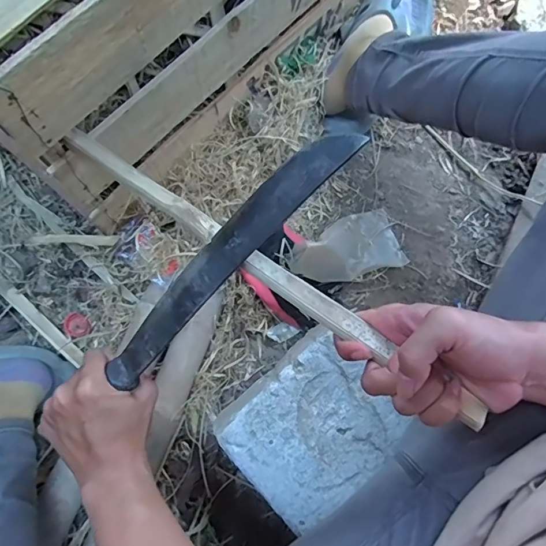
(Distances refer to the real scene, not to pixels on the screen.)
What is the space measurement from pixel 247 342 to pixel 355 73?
0.390 m

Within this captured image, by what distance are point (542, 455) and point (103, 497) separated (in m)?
0.329

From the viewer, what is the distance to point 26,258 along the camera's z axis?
1.985 feet

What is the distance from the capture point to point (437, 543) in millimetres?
311

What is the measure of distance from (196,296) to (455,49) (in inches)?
15.98

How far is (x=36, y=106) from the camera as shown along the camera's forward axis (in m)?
0.328

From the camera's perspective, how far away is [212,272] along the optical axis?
1.132 feet

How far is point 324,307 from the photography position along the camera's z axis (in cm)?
32.9

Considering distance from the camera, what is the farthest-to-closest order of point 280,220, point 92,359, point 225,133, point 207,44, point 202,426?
point 225,133
point 202,426
point 207,44
point 92,359
point 280,220

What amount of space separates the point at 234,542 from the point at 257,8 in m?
0.637

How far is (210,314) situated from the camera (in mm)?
571

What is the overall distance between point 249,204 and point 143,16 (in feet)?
0.584

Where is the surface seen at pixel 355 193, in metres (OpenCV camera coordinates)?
(0.124, -0.119, 0.650)

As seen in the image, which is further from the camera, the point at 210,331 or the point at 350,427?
the point at 210,331

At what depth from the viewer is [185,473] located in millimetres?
554

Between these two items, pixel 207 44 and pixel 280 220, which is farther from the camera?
pixel 207 44

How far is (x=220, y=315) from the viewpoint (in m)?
0.577

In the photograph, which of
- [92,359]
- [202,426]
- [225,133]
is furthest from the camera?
[225,133]

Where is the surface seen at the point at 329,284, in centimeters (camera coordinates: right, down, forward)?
(7.7, 1.5, 59.4)

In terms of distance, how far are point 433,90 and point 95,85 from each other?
0.371m

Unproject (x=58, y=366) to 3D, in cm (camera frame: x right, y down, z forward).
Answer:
(-28.3, 12.3, 56.8)

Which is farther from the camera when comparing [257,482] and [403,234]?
[403,234]

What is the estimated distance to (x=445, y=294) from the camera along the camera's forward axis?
0.630 m
